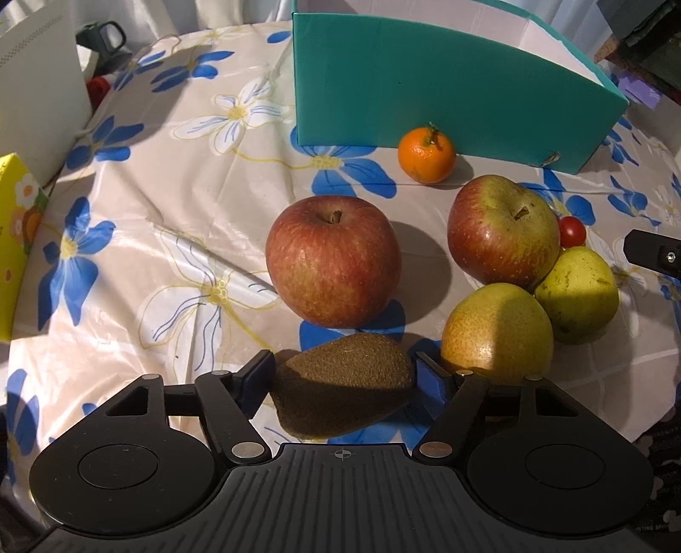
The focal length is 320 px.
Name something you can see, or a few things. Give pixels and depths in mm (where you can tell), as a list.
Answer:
- cherry tomato [573, 231]: 193 mm
- red apple [333, 260]: 127 mm
- flowered worktop [170, 238]: 184 mm
- small mandarin [427, 154]: 192 mm
- yellow carton [15, 238]
- teal box [426, 89]: 180 mm

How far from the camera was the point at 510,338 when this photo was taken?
0.118 m

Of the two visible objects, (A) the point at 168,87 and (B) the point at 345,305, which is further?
(A) the point at 168,87

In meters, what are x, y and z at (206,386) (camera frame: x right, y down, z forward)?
(-0.041, 0.032, 0.087)

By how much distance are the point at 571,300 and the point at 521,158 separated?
0.508 ft

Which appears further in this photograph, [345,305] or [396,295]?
[396,295]

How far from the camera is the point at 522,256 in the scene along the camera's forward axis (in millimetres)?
139

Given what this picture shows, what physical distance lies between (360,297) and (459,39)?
0.164 metres

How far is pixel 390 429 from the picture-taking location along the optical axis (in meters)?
0.150

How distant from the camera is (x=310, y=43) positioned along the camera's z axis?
0.492 ft

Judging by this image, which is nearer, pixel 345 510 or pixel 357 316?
pixel 345 510

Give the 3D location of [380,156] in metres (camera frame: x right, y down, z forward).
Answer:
(0.030, -0.094, 0.228)

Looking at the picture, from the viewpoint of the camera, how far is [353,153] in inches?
8.96

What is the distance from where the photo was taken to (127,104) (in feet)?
0.843

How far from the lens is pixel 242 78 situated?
26.9 centimetres

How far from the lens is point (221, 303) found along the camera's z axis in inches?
6.78

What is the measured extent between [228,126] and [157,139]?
68 millimetres

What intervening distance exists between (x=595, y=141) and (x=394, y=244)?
24.0cm
